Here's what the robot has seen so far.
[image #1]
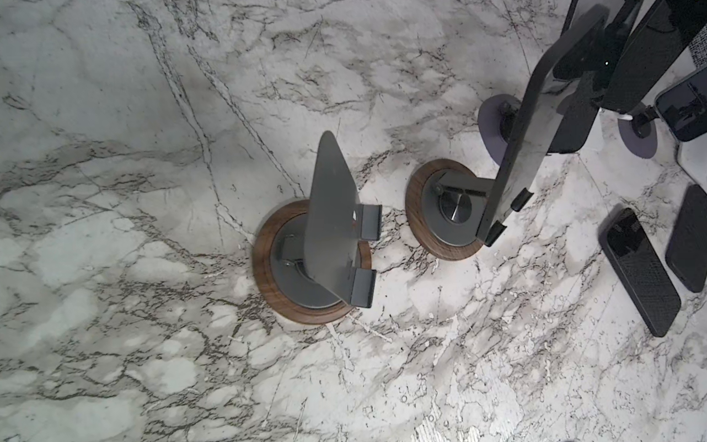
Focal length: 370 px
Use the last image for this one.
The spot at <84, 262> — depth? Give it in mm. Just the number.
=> 257
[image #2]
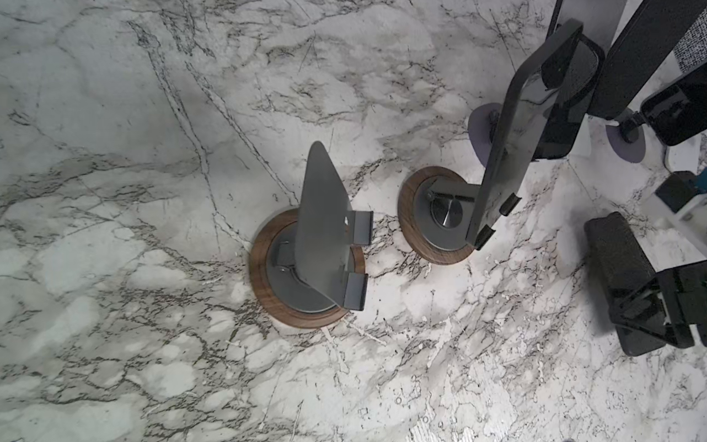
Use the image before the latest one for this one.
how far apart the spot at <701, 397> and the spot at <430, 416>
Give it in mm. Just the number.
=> 398
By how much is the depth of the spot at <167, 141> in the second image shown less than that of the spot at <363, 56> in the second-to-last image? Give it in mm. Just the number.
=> 59
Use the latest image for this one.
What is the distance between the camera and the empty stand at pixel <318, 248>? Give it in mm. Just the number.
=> 196
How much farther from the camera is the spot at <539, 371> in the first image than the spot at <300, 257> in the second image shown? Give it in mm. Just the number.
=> 171
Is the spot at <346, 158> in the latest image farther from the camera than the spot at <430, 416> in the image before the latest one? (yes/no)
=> Yes
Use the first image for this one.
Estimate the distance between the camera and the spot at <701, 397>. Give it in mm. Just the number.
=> 411
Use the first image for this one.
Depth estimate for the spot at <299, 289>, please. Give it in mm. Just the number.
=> 282
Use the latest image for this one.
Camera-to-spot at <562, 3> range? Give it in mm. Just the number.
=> 294
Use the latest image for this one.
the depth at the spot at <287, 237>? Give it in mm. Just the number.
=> 301
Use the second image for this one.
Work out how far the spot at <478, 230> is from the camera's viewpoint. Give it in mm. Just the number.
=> 272
